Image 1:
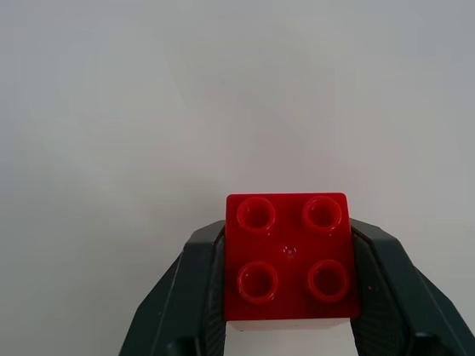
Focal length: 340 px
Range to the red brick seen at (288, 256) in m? 0.081 m.
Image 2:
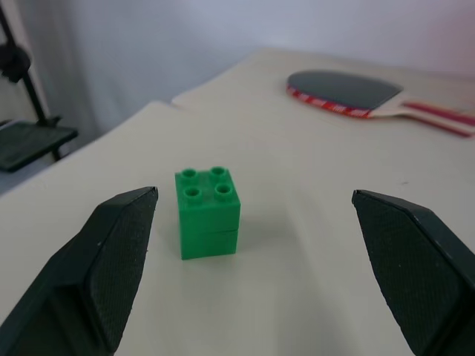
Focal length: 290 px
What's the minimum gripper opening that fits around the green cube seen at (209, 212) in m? 0.029 m.
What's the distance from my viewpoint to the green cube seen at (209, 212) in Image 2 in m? 0.138 m.
